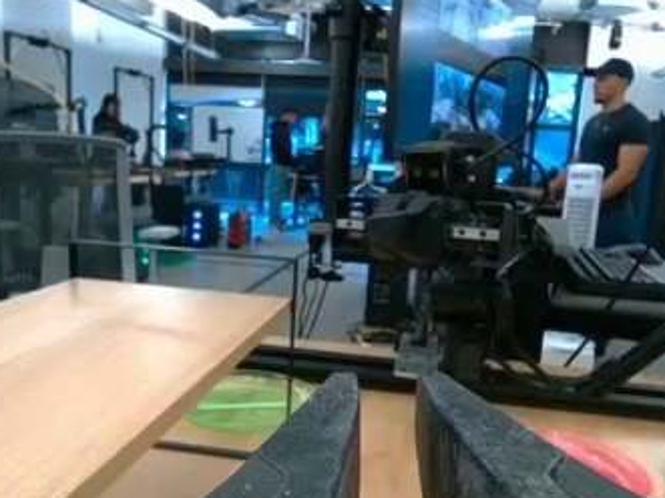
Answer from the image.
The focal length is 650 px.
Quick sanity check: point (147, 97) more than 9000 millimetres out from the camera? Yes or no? No
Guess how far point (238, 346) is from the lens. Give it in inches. 16.0 inches
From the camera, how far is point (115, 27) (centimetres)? 523.6 centimetres
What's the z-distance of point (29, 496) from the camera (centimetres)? 22.1 centimetres
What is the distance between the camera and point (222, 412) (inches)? 26.5 inches
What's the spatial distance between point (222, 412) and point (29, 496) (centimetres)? 46.0 centimetres
